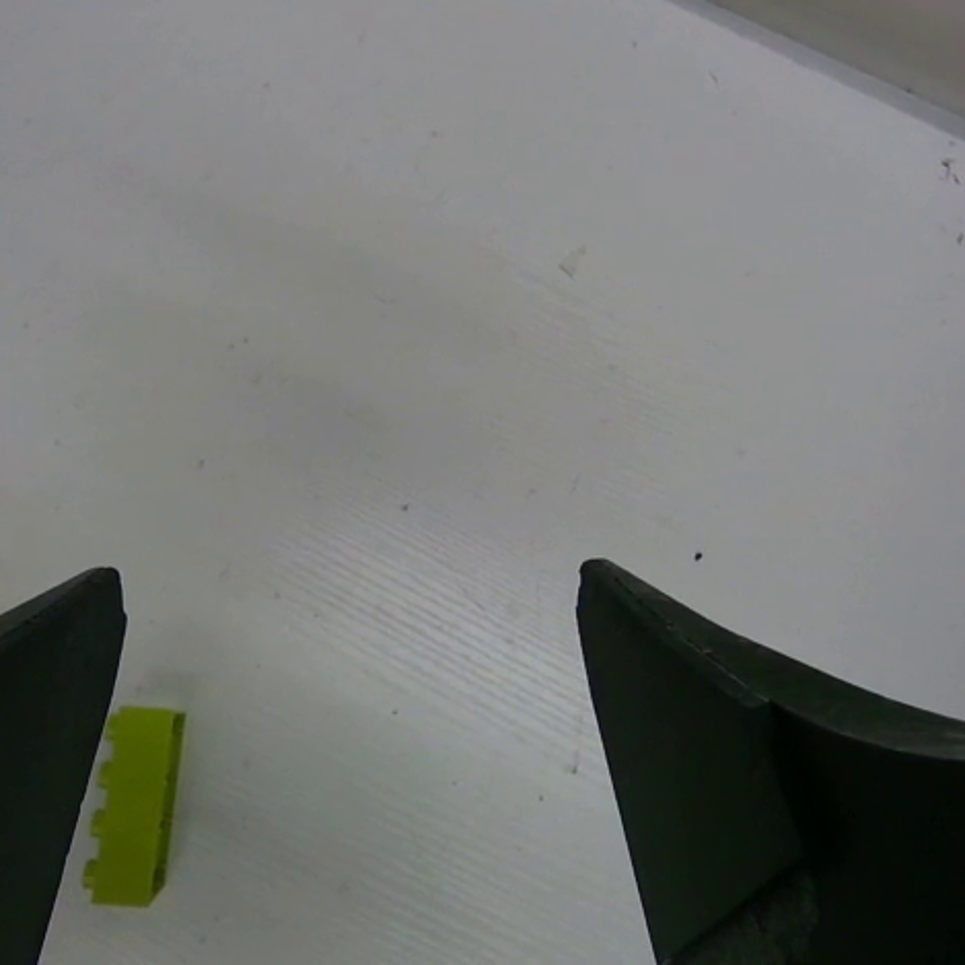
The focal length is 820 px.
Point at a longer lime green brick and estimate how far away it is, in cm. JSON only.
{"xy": [134, 821], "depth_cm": 27.3}
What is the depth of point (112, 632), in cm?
14.3
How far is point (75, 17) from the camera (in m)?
0.401
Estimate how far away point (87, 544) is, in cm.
32.8
